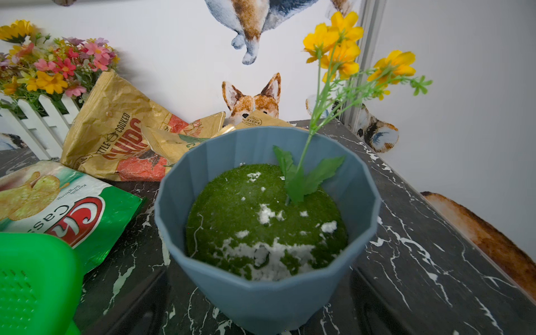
Aligning the TCP with the green basket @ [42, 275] requires a shift to the left.
Along where the gripper points, the separation between its tips and the green basket is 10 mm.
